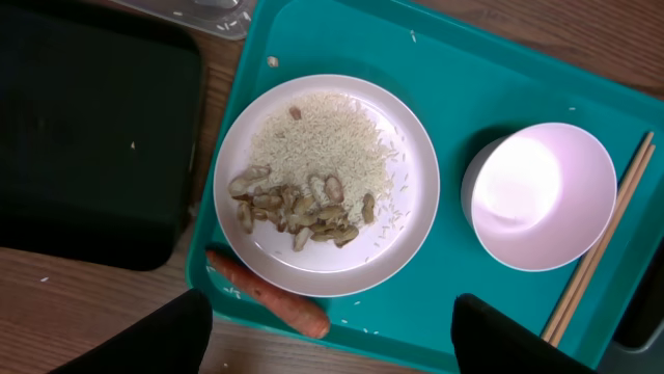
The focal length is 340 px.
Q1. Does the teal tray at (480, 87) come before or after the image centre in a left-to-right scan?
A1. after

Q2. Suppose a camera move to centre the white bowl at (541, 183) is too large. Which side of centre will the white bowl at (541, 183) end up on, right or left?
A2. left

